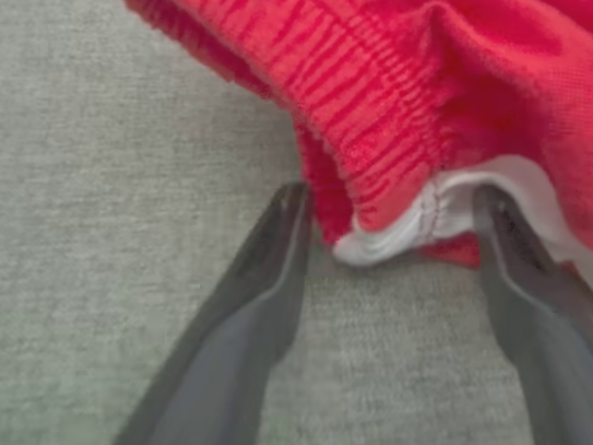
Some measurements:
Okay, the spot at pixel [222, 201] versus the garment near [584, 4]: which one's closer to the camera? the garment near [584, 4]
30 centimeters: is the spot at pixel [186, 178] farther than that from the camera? nope
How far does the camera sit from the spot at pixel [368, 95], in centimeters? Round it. 9 centimeters
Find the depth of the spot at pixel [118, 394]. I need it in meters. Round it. 0.10 meters
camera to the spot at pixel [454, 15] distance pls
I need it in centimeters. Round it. 8 centimeters
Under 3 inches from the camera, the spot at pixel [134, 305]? nope
